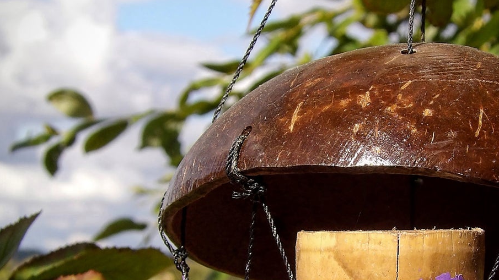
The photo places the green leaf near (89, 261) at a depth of four hundred fifty-five millimetres.
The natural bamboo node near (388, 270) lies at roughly three hundred seven millimetres from the camera.
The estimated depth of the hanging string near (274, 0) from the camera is three hundred ninety-two millimetres.
